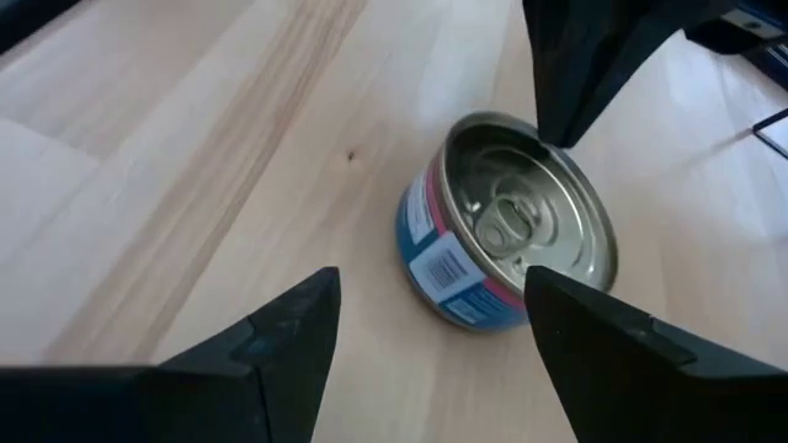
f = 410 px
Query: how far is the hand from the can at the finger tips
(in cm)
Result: 5.3cm
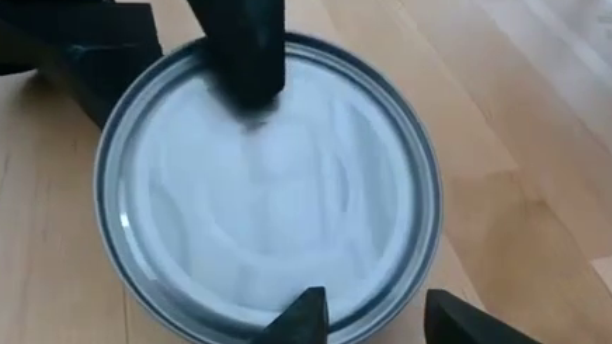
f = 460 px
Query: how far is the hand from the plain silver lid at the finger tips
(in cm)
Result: 4.2cm
